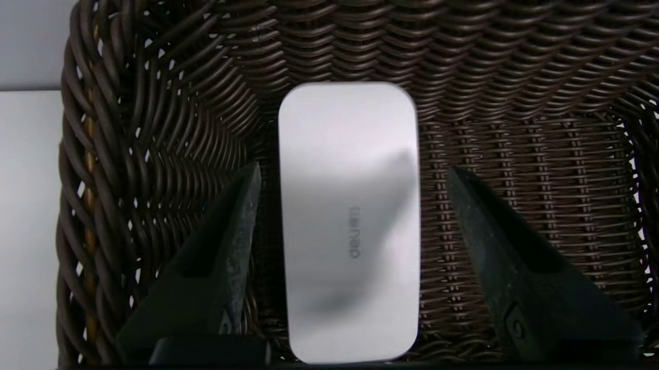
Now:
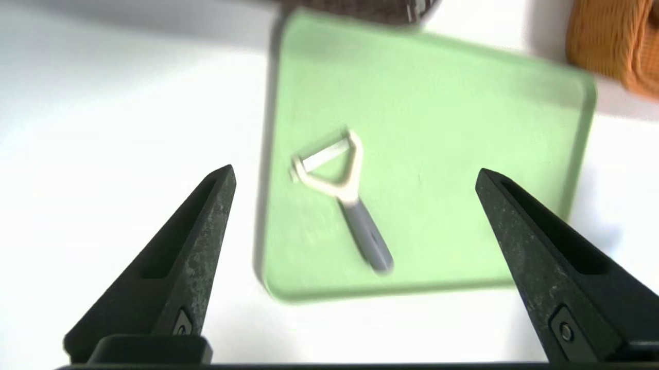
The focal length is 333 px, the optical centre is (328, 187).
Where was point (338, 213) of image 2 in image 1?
out of view
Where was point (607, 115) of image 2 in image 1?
out of view
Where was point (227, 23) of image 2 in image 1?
out of view
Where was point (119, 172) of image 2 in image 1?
out of view
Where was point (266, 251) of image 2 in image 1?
out of view
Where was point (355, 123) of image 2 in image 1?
out of view
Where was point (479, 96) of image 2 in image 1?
out of view
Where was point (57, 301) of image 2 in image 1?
out of view
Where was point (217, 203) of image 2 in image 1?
on the gripper
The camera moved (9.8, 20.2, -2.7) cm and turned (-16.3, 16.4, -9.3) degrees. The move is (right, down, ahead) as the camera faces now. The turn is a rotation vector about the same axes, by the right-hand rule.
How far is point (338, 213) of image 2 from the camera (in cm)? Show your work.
In image 1: out of view, so can't triangulate
Depth ≈ 32.7 cm
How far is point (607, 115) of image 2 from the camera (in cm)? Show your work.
In image 1: out of view, so can't triangulate
Depth ≈ 43.0 cm
